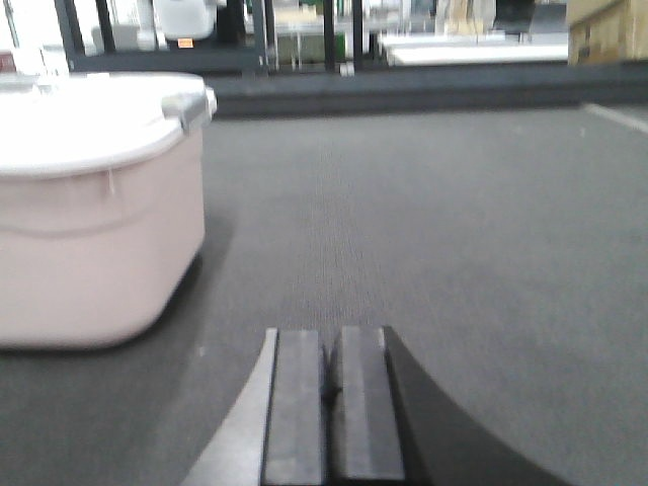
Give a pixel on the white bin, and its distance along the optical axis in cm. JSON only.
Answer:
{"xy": [91, 214], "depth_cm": 29.3}

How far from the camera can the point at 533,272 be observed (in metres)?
0.431

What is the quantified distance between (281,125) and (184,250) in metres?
0.638

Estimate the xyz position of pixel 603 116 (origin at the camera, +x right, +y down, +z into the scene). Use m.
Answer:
(0.518, -0.201, 0.932)

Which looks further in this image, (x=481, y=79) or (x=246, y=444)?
(x=481, y=79)

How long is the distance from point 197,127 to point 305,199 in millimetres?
260

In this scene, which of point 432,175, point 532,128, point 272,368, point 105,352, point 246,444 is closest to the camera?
point 246,444

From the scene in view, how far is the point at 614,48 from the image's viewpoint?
40.84 inches

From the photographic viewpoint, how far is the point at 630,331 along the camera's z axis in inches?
13.88

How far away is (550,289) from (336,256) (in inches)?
7.22

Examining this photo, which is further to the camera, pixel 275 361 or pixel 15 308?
pixel 15 308

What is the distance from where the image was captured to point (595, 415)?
283 mm

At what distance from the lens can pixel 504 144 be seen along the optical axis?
2.634 feet

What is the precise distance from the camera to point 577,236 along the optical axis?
0.492 metres

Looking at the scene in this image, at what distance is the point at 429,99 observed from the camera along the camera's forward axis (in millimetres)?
1036

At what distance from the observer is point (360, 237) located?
0.510 metres

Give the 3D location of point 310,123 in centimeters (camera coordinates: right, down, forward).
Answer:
(-2.4, -20.7, 100.7)

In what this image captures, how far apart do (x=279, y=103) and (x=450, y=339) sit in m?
0.794
